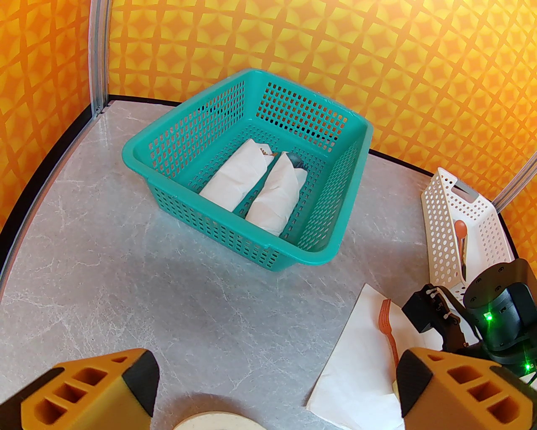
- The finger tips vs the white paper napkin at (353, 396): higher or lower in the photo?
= higher
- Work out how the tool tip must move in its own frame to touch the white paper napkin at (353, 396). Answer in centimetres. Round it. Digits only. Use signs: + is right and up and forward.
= (11, -23, 9)
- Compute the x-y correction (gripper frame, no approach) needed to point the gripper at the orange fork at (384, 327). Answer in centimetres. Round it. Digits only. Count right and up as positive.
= (17, -20)
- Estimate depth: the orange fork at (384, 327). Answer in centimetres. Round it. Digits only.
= 35
